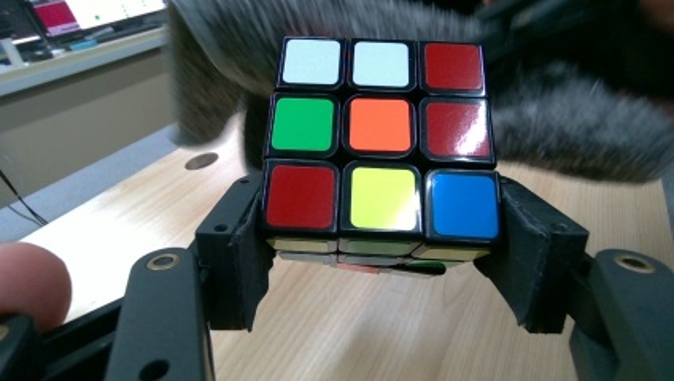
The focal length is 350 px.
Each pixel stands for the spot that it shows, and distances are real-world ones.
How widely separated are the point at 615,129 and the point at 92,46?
1803 millimetres

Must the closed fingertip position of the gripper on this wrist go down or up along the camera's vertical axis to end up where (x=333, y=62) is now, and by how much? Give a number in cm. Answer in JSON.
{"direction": "up", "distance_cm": 3.7}

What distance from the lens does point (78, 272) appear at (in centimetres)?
33.4

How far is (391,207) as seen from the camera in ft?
0.261

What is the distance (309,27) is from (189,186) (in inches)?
14.29

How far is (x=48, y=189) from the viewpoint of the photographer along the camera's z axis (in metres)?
1.323

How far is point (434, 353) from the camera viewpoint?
21.1 centimetres

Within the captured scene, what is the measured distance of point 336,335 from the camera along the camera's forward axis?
0.232 m

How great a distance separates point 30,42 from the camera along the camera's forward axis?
4.664 ft

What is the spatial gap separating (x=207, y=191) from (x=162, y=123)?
143.8 centimetres

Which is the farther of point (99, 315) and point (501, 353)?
point (501, 353)

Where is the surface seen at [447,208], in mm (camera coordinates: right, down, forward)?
(25, 4, 78)

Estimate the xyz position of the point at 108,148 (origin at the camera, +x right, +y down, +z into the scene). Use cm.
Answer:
(-97.3, -18.1, 146.4)

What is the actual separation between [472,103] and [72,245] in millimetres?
442

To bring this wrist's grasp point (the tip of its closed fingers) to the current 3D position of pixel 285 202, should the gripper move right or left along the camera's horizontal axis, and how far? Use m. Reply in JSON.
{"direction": "left", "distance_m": 0.022}

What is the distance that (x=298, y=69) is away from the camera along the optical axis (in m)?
0.094

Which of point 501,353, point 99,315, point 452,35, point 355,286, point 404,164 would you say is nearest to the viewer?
point 99,315

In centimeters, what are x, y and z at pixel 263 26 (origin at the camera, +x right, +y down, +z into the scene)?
(-2.8, -6.3, 13.2)

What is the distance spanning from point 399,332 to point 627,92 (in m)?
0.177

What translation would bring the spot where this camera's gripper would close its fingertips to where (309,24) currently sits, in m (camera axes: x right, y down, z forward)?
(-0.020, -0.066, 0.021)

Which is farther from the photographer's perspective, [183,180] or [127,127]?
[127,127]

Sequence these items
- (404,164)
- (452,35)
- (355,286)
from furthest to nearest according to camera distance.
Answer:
1. (355,286)
2. (452,35)
3. (404,164)

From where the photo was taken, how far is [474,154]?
84mm

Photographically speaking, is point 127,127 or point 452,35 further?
point 127,127

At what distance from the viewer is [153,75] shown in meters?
1.583

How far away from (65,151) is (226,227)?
1.639 m

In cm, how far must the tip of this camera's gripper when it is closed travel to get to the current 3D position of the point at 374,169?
2.8
